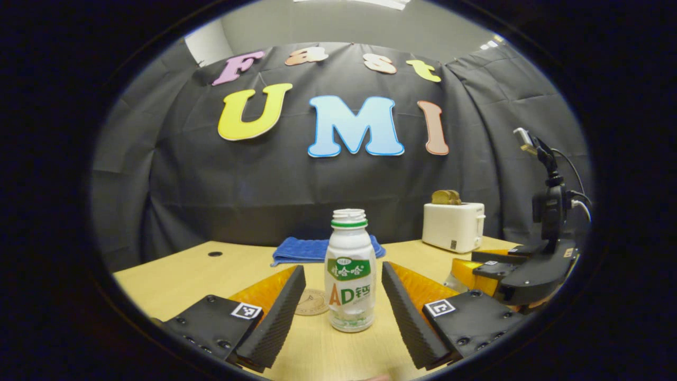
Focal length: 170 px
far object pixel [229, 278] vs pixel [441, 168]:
Pixel [441, 168].
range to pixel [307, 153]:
58.2 cm.
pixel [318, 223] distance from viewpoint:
58.8 cm.
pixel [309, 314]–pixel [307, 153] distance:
54.4 cm.
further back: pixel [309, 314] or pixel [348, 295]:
Pixel [309, 314].
